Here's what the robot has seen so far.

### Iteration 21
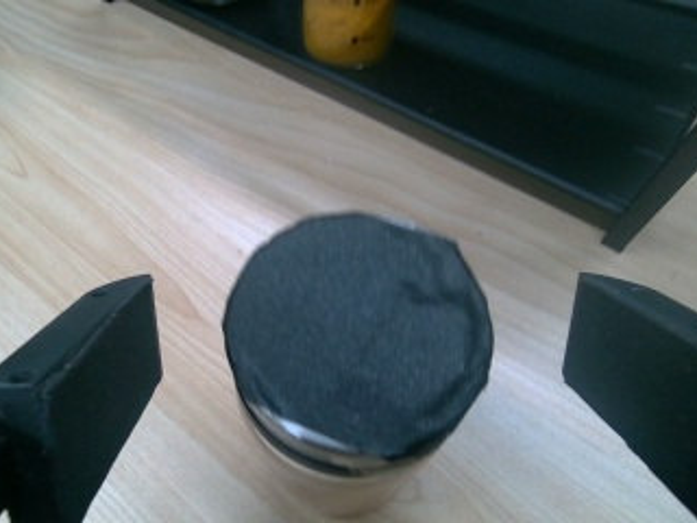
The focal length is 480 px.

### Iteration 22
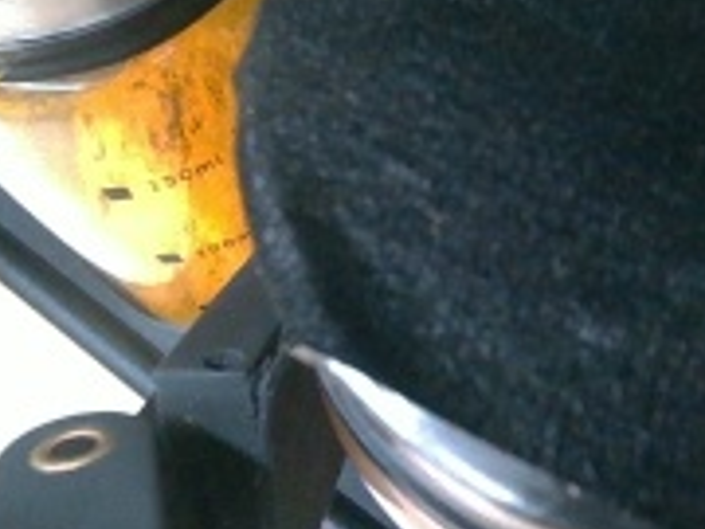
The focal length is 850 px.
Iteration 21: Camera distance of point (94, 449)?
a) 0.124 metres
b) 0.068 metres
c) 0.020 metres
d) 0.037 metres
b
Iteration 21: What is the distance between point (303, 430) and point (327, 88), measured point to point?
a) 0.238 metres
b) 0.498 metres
a
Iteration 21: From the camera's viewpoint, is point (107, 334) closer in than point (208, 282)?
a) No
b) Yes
b
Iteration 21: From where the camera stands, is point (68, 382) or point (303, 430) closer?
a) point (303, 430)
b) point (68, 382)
b
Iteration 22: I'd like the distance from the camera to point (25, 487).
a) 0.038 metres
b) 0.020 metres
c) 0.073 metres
c
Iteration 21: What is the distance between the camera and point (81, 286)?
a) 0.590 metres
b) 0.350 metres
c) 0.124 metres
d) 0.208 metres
d
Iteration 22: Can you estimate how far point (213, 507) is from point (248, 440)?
0.007 metres
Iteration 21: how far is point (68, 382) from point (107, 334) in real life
0.011 metres
